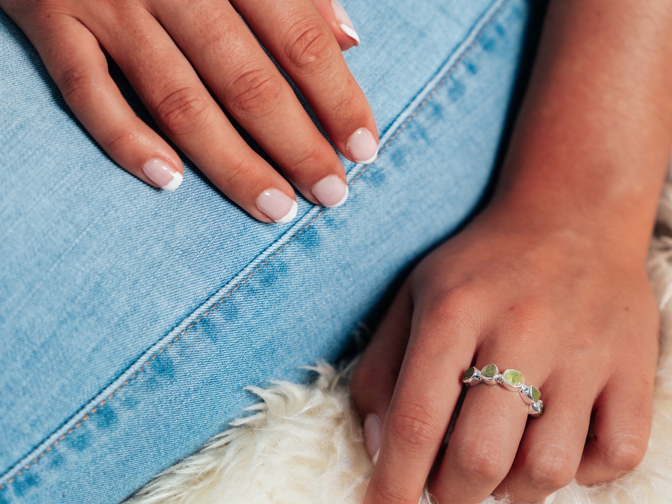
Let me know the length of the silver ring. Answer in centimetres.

2.0

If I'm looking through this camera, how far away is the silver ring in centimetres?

19.9

